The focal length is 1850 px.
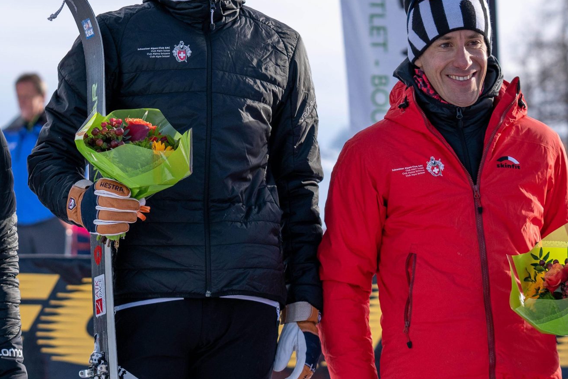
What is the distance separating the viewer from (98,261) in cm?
485

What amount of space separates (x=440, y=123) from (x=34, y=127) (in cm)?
838

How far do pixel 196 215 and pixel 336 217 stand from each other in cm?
56

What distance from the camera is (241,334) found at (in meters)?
4.90

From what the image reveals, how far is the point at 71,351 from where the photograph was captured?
9460 millimetres

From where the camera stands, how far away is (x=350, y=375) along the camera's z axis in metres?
5.15

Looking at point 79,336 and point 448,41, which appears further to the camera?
point 79,336

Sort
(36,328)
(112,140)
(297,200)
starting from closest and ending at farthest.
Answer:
1. (112,140)
2. (297,200)
3. (36,328)

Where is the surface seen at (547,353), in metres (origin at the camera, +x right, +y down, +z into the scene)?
(0.72, 0.44, 5.08)

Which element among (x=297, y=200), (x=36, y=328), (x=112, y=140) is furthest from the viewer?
(x=36, y=328)

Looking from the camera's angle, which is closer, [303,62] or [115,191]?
[115,191]

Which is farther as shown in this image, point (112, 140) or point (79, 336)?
point (79, 336)

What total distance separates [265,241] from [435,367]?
560 mm

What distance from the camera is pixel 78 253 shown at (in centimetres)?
1628

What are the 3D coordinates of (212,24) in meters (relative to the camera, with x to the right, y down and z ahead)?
(-0.20, -0.46, 5.11)

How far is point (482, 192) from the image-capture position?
5.08 meters

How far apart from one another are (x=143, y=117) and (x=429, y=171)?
88 centimetres

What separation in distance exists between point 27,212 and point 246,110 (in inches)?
336

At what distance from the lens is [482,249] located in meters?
5.00

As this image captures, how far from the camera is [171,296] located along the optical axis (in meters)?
4.81

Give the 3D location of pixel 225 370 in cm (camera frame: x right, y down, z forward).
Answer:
(-15, 47, 489)

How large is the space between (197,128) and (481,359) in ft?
3.16

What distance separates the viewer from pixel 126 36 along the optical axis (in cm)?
509
